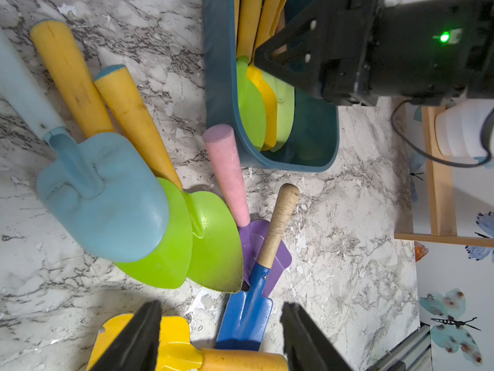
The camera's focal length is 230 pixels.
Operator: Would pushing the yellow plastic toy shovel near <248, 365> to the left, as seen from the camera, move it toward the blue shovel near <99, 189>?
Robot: yes
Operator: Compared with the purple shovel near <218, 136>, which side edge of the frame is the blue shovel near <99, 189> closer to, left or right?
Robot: left
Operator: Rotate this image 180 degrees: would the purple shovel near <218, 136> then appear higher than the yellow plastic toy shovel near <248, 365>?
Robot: no
